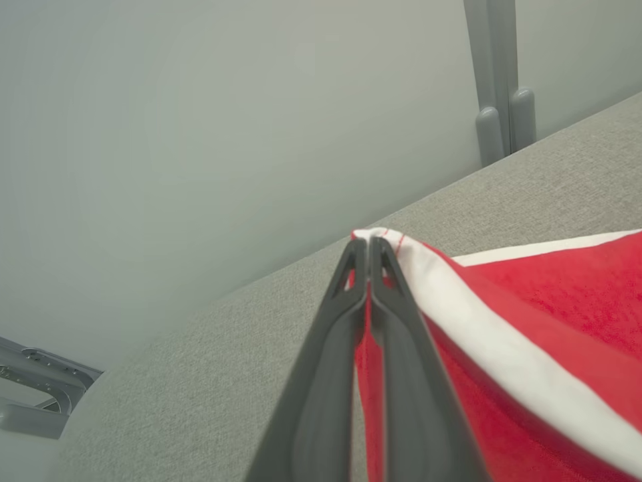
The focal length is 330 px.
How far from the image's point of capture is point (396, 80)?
0.45 m

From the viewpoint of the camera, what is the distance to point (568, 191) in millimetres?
214

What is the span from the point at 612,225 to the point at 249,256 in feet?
1.85

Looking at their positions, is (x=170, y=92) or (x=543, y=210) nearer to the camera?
(x=543, y=210)

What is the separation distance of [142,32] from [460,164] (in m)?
0.51

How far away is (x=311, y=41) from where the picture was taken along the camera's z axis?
405 mm

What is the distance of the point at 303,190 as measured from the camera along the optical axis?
559 mm

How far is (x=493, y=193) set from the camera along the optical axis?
246mm

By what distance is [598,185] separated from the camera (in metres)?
0.20

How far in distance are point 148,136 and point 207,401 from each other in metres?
0.37

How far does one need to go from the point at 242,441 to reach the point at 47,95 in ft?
1.50

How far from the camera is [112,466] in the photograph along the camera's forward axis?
0.803 ft

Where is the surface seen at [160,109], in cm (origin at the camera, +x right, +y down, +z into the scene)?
(-20.9, -17.2, 43.9)

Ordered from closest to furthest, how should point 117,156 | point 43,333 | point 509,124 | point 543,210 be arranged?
1. point 543,210
2. point 117,156
3. point 509,124
4. point 43,333

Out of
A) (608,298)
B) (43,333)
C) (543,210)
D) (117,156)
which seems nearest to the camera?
(608,298)

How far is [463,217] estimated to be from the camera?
24.3 centimetres

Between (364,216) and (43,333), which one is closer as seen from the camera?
(364,216)

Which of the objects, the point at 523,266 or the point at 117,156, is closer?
the point at 523,266

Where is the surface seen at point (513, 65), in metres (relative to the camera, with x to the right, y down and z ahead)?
(0.298, -0.273, 0.461)

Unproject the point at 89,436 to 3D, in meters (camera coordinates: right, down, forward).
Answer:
(-0.186, 0.157, 0.277)

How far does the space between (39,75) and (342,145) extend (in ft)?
1.26

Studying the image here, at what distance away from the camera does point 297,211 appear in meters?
0.59

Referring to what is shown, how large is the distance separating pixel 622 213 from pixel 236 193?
19.32 inches
